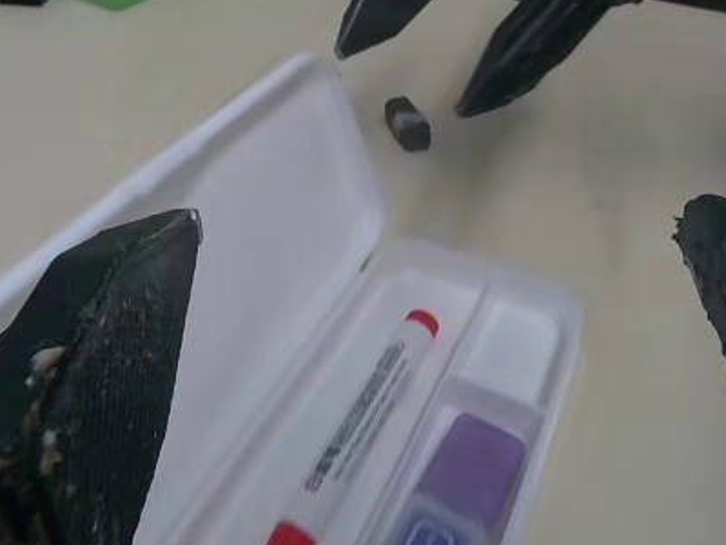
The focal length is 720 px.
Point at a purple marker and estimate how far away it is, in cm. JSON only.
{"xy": [451, 518], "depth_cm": 22.3}
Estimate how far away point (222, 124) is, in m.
0.225
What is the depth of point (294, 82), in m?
0.257
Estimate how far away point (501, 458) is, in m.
0.240
